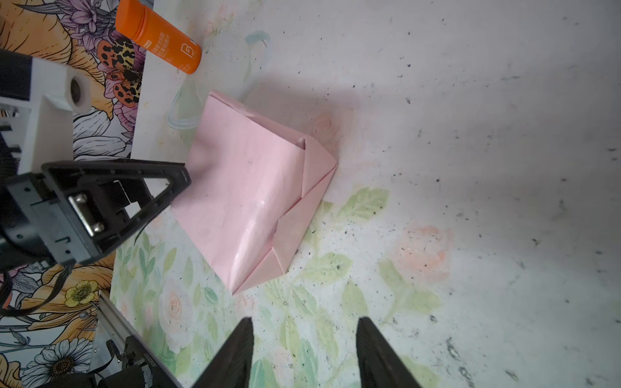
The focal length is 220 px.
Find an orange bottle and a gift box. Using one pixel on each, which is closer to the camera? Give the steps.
Orange bottle: pixel (141, 25), depth ≈ 32.0 cm
Gift box: pixel (259, 168), depth ≈ 17.6 cm
Comparison: 17.6 < 32.0
Closer: gift box
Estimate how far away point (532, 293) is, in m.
0.143
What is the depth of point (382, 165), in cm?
20.2
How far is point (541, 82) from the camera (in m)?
0.149
